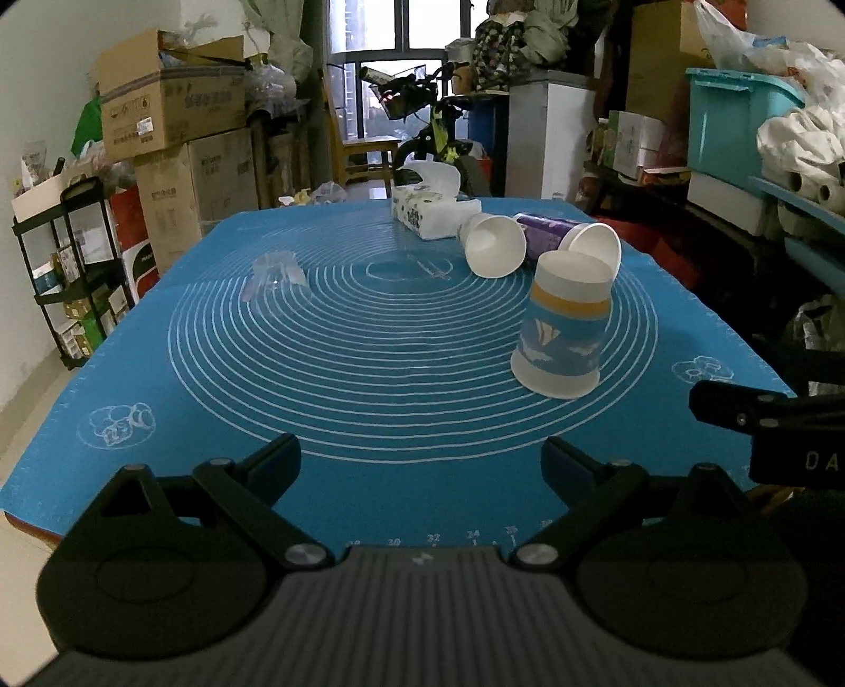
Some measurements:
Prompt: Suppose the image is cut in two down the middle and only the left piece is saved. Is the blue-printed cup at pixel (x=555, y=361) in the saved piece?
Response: no

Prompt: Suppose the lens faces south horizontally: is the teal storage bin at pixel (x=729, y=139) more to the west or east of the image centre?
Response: west

